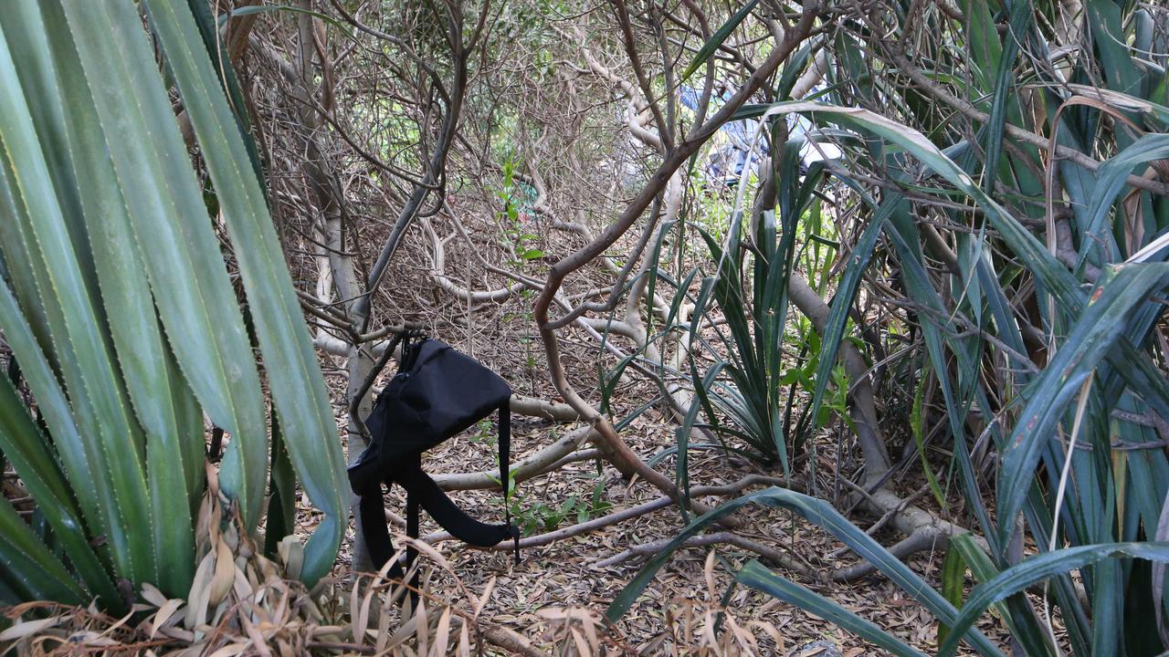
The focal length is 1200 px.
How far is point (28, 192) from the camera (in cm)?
164.5
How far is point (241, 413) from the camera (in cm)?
172.6
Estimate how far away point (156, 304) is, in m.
1.687
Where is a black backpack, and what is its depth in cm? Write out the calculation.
Location: (421, 427)
Edges: (397, 577), (449, 345)
Size in the image = √((449 − 397)² + (577 − 345)²) = 238 px
True size ≈ 51.6 cm
Depth = focal length × true size ÷ size in the image = 1200 × 51.6 ÷ 238 = 260.2 cm
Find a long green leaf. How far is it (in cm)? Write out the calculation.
Location: (816, 518)
Edges: (672, 539), (998, 651)
Size in the image = √((998 − 672)² + (651 − 539)²) = 345 px
True size ≈ 62.0 cm
Depth = focal length × true size ÷ size in the image = 1200 × 62.0 ÷ 345 = 215.7 cm
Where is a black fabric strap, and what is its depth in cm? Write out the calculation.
Location: (506, 468)
Edges: (504, 400), (517, 565)
Size in the image = √((517 − 504)² + (565 − 400)²) = 166 px
True size ≈ 38.1 cm
Depth = focal length × true size ÷ size in the image = 1200 × 38.1 ÷ 166 = 275.4 cm
